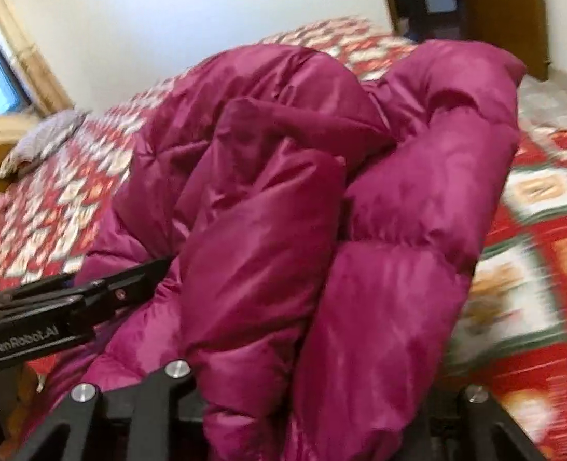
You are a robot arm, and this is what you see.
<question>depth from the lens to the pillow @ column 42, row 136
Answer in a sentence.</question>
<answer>In camera coordinates, the pillow @ column 42, row 136 has a depth of 127 centimetres.</answer>
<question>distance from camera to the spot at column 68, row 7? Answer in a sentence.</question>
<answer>The spot at column 68, row 7 lies at roughly 155 centimetres from the camera.</answer>
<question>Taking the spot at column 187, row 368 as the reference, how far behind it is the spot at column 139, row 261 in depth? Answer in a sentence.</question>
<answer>The additional distance from the camera to the spot at column 139, row 261, beyond the spot at column 187, row 368, is 9 centimetres.</answer>
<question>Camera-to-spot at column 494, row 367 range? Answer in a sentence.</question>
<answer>The camera is separated from the spot at column 494, row 367 by 14 centimetres.</answer>
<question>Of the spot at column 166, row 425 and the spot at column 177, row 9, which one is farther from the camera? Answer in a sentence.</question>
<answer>From the camera's viewpoint, the farther of the spot at column 177, row 9 and the spot at column 166, row 425 is the spot at column 177, row 9.</answer>
